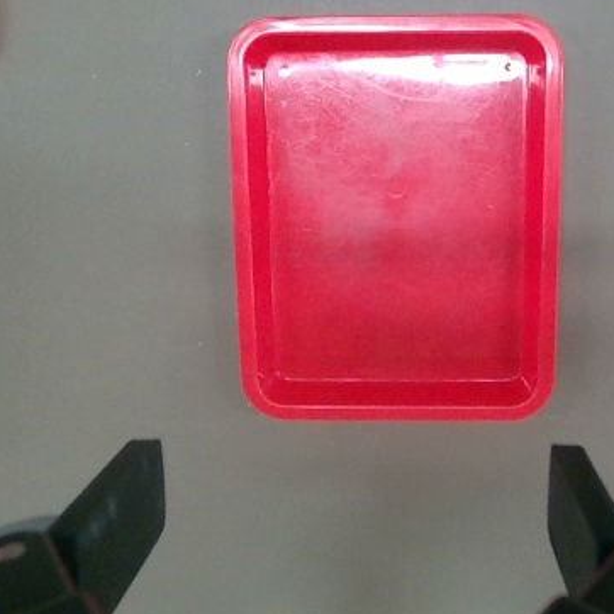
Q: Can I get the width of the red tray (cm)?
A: 26.6
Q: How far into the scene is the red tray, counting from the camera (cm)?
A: 56.1
